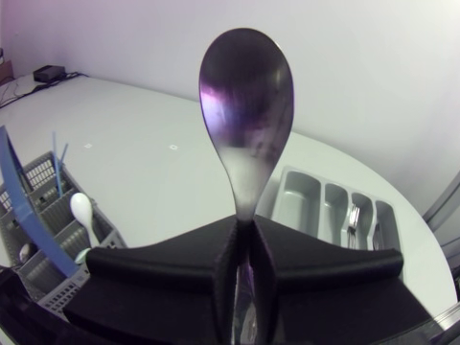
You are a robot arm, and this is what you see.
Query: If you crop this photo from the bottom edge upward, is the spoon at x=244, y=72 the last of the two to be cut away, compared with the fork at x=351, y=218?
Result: yes
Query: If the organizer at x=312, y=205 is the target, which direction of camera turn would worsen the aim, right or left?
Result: left
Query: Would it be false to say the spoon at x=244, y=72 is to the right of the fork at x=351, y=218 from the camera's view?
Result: yes
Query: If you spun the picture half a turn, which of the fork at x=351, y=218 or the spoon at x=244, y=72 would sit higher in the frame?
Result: the fork
